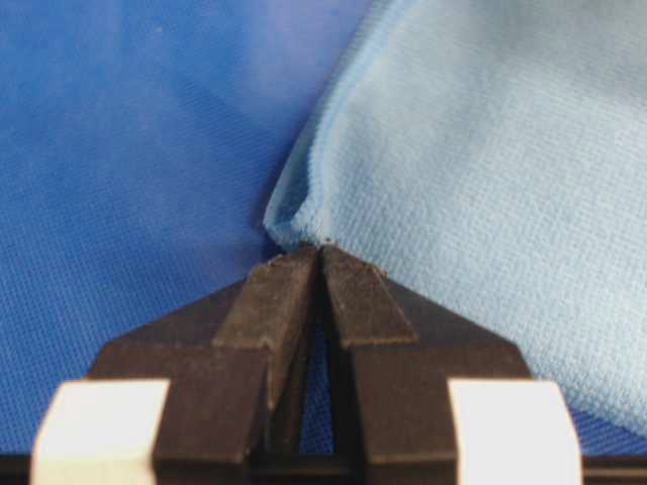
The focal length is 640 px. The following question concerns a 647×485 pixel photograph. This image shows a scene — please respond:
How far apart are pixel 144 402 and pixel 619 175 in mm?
135

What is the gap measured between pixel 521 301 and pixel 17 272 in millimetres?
125

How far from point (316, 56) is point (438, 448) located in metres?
0.13

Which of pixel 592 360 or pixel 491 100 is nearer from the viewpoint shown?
pixel 592 360

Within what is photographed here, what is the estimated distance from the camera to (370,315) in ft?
0.35

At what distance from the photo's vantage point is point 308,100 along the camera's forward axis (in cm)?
17.9

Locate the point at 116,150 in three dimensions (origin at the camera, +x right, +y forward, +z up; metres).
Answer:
(-0.054, 0.177, 0.024)

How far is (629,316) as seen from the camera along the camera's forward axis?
147mm

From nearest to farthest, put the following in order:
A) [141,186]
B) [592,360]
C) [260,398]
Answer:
[260,398] < [592,360] < [141,186]

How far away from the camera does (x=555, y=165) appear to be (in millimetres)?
165

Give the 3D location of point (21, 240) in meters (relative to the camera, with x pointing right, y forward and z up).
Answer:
(-0.076, 0.168, -0.001)

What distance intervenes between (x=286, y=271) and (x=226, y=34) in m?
0.09

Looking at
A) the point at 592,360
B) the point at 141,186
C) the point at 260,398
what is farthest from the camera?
the point at 141,186

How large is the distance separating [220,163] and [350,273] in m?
0.06

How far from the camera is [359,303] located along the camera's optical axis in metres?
0.11

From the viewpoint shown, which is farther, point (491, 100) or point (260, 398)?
point (491, 100)

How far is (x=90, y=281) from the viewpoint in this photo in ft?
0.54

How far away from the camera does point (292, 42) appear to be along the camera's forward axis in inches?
7.36

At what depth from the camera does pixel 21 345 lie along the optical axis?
6.21 inches

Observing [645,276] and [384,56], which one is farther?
[384,56]

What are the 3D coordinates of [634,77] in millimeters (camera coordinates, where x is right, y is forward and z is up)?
(88, 174, 44)

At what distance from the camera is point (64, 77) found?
18.6 cm

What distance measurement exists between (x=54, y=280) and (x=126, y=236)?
2.1 centimetres
